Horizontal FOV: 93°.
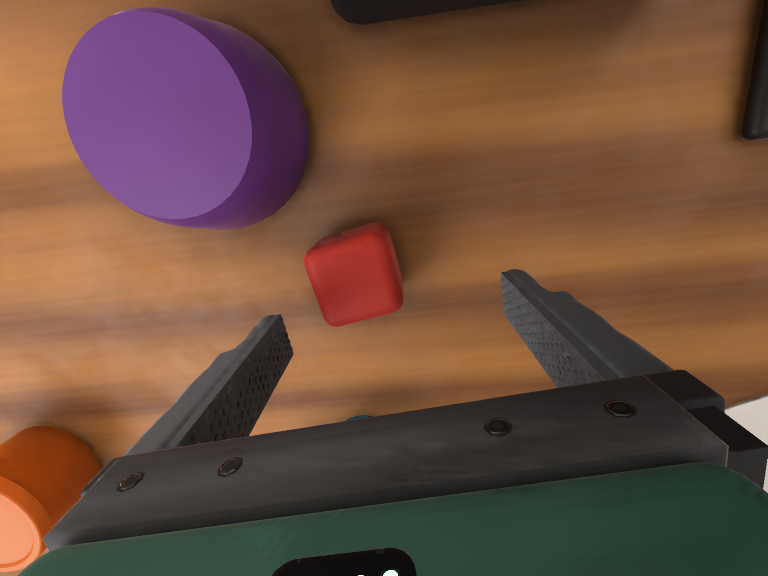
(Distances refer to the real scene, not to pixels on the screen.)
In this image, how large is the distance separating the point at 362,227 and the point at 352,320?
0.184 ft

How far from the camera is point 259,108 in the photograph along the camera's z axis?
16.7 cm

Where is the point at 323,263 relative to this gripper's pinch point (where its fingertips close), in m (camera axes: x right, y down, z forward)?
(-0.036, -0.027, 0.007)

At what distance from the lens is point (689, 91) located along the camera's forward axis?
0.668ft

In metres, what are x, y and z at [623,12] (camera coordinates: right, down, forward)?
(0.127, -0.146, 0.193)

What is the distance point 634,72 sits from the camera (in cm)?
20.2

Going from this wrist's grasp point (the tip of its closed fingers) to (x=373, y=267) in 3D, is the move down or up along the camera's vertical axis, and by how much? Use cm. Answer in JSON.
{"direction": "up", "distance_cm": 2.5}

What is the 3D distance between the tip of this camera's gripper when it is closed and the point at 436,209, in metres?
0.082

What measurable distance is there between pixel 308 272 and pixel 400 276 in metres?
0.056

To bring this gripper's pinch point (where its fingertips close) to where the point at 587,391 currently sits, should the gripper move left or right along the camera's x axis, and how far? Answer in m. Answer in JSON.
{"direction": "right", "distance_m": 0.034}

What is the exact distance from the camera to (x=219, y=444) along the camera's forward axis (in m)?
0.076

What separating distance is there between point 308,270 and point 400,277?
55mm

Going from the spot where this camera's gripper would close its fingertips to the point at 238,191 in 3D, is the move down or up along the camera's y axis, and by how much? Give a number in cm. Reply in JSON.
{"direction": "up", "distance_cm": 6.0}

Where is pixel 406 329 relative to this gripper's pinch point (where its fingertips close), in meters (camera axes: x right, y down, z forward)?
(0.012, 0.015, 0.070)

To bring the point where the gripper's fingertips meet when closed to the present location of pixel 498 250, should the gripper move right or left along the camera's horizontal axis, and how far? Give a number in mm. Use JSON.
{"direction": "right", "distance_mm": 70}

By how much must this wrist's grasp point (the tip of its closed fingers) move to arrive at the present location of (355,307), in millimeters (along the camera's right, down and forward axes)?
(-20, -3, 14)

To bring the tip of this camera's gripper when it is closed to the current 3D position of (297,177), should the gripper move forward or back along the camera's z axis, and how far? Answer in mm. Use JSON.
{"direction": "forward", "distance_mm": 30}

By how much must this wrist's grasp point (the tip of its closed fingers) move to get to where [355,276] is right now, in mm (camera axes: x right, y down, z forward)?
(-19, -20, 9)

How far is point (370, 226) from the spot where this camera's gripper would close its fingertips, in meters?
0.057

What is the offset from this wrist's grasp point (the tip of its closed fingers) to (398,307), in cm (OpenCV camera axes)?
(0.4, -0.3, 1.6)
